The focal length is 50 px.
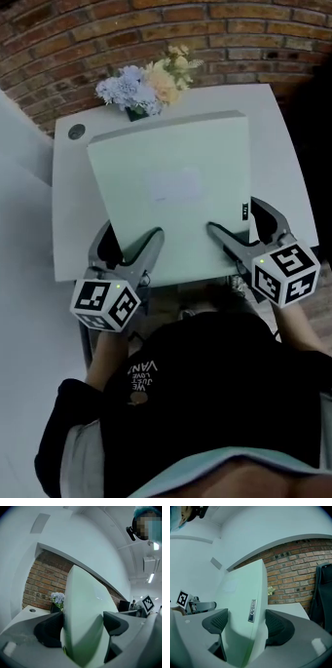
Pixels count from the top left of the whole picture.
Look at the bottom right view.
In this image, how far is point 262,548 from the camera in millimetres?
423

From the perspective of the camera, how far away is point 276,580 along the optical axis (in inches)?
20.34

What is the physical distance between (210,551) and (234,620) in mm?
1137

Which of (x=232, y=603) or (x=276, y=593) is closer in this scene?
(x=232, y=603)

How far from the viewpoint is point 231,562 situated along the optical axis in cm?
62.8

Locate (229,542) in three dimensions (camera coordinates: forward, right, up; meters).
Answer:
(0.575, -0.346, 0.745)

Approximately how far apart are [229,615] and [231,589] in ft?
0.210

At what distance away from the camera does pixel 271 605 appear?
0.574 m

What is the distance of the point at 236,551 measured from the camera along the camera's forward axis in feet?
1.775

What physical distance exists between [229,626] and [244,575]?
11.7 centimetres

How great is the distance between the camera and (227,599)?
0.108 metres

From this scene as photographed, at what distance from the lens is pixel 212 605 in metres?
0.130

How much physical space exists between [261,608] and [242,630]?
0.156 feet

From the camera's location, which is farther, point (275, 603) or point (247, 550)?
point (275, 603)

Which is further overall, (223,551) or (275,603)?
(223,551)

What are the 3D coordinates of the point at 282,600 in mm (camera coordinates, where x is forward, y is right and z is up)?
(506, 376, -161)

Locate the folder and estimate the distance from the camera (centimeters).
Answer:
(241, 601), 9.1 centimeters

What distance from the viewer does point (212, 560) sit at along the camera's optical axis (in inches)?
23.01

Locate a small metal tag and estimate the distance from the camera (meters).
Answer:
(252,610), 0.071 meters
